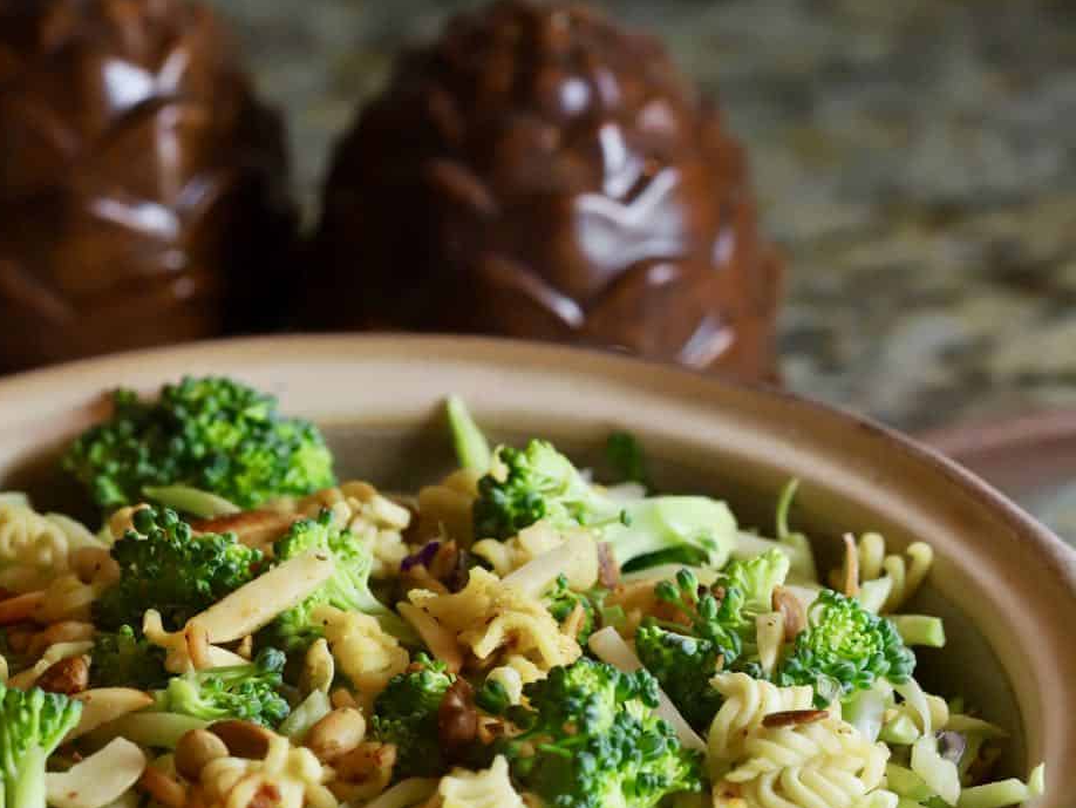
<question>How big is the depth gap between the brown ceramic artichoke jar located at <546, 199> and the spot at pixel <276, 730>?
[A] 16.4 cm
[B] 27.5 cm</question>
<answer>[A] 16.4 cm</answer>
<question>How big is the depth gap between the spot at pixel <351, 237> and the crushed ramen noodle piece located at <490, 627>?
[A] 34.9 cm
[B] 18.6 cm
[C] 9.9 cm</question>
<answer>[B] 18.6 cm</answer>
<question>How big is the depth gap between the spot at pixel <114, 8> and the spot at pixel <46, 579>?
[A] 8.5 cm
[B] 48.6 cm
[C] 27.2 cm
[D] 15.2 cm</question>
<answer>[D] 15.2 cm</answer>
